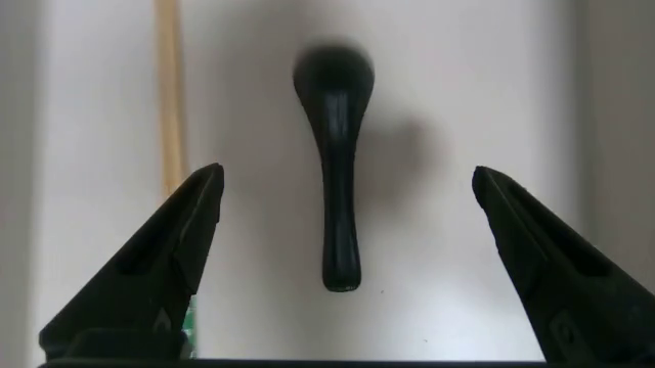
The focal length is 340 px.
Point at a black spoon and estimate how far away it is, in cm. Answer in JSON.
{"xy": [338, 236], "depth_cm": 19.1}
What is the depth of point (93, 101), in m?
0.207
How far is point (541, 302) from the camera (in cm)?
8.9
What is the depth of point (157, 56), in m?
0.207
